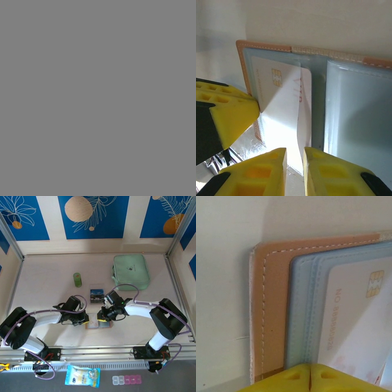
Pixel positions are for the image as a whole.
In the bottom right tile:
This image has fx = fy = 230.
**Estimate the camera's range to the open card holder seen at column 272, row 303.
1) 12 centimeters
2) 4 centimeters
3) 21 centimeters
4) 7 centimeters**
4)

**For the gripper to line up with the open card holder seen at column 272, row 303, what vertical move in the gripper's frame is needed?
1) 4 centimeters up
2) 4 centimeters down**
1)

